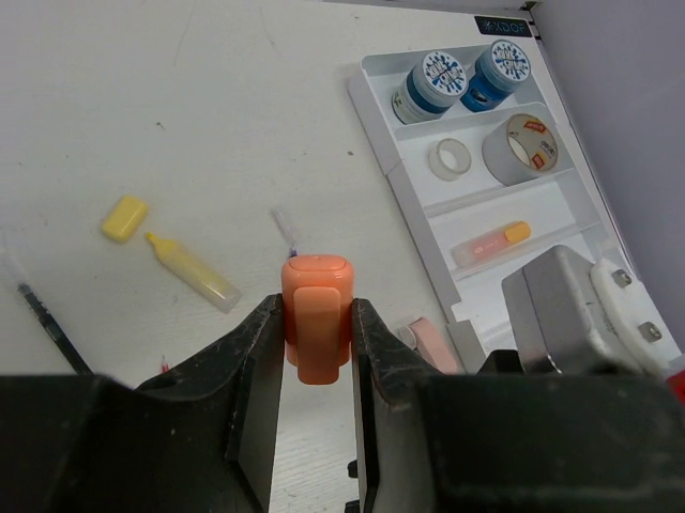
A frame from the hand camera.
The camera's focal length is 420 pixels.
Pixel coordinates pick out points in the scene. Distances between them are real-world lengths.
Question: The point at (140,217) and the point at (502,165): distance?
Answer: 42.6 centimeters

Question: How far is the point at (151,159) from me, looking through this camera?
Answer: 40.8 centimeters

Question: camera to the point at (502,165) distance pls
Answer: 53.1 centimeters

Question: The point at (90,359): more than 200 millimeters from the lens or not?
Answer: yes

